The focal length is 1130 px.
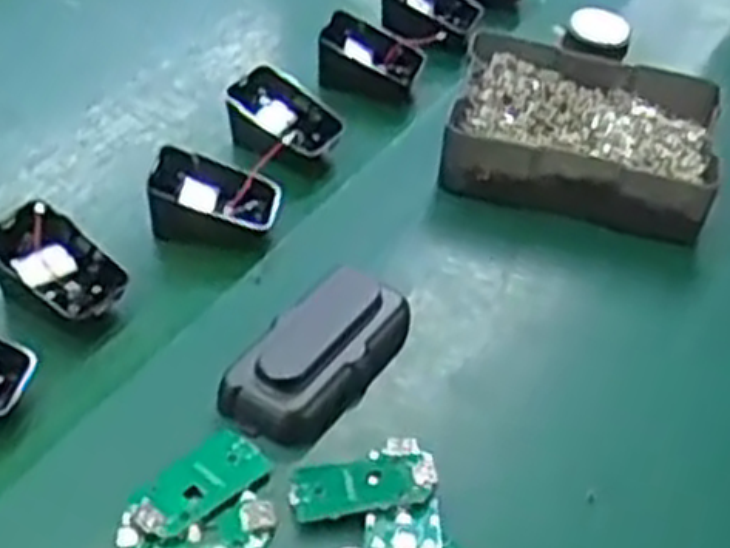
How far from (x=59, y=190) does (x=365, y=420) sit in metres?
0.25

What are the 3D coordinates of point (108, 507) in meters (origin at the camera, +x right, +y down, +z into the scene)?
(-0.112, 0.102, 0.503)

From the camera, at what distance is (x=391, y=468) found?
510mm

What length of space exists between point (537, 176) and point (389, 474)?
0.22 meters

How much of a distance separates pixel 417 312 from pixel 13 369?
202mm

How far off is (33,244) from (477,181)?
9.70 inches

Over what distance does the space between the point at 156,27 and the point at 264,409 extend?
0.38 metres

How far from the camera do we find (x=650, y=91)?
28.27 inches

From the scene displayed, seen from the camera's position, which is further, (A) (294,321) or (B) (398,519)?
(A) (294,321)

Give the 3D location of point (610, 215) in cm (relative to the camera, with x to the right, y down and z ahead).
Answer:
(14.3, -3.4, 65.1)

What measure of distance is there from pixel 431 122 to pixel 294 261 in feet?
0.51

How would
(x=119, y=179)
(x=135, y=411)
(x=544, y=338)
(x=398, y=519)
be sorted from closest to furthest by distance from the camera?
(x=398, y=519) < (x=135, y=411) < (x=544, y=338) < (x=119, y=179)

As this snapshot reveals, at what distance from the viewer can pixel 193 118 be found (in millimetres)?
736

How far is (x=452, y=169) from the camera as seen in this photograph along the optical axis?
653mm

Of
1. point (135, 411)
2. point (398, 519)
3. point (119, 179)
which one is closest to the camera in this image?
point (398, 519)

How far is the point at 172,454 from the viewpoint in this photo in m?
0.54

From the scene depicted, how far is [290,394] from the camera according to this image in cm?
52.4

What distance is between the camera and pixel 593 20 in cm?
76.1

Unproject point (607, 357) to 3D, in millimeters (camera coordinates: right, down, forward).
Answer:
(134, 46, 620)

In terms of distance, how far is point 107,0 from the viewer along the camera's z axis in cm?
83.7

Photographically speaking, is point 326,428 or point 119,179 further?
point 119,179

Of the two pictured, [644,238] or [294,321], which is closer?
[294,321]
